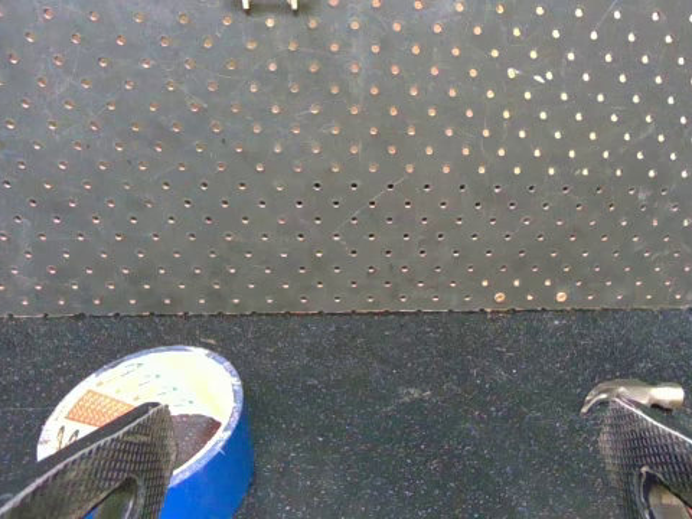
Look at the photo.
Question: If the gripper were to line up with the pegboard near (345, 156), would it shift left or right?
Answer: left

Question: State the lateral offset of the tape with respect to the gripper tips. (in inches)
Answer: left 4.7

Question: In the direction the fingers point, how far is the pegboard ahead of the jaws? (in inches) Just the number.
Answer: 9.5

Question: remaining fingertip advance to the tape? (in inches) Just the number.
Answer: 5.0

